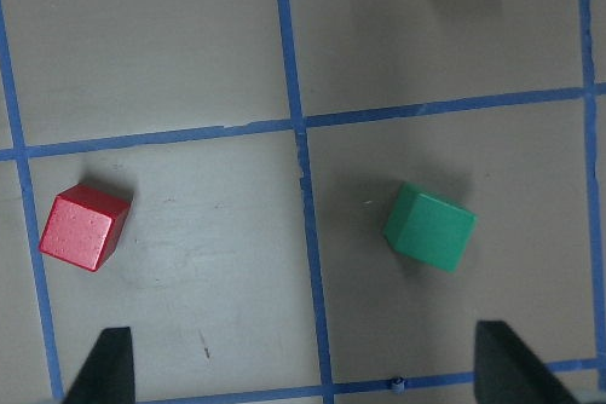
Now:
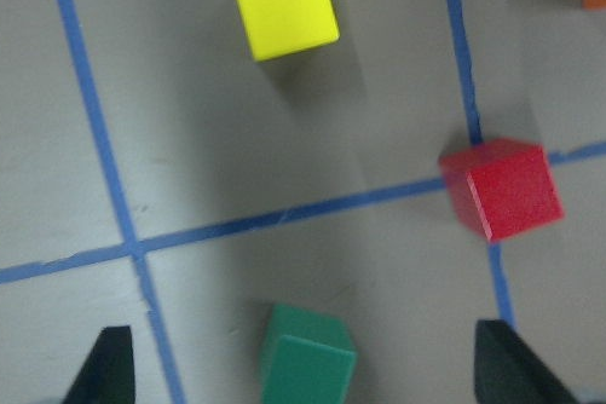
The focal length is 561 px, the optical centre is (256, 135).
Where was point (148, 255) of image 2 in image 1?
[308, 130]
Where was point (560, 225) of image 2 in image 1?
out of view
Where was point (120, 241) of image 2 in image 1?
[288, 116]
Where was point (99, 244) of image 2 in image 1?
[271, 117]
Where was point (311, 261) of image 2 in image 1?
[440, 149]
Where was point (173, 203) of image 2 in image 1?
[334, 89]
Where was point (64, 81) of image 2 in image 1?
out of view
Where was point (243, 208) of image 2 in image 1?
[390, 99]
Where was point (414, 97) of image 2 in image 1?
[540, 21]
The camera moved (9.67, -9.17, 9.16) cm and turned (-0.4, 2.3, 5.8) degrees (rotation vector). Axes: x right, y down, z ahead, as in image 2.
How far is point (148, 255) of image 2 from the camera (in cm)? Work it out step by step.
Same point in image 1: (308, 130)
Lens distortion: small
With the camera's turn undone = (308, 130) rotated by (0.4, -2.3, -5.8) degrees = (284, 122)
Parallax in x = 284 − 148 = 136 px
Pixels from centre = 284 − 256 = 28 px
Depth = (focal length × move right − pixels from centre × move ahead) ÷ parallax = (561 × 9.67 − 28 × 9.16) ÷ 136 = (5424.87 − 256.48) ÷ 136 = 5168.39 ÷ 136 = 38.0 cm
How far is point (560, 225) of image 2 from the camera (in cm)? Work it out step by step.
Same point in image 1: out of view, so can't triangulate
Depth ≈ 38.5 cm
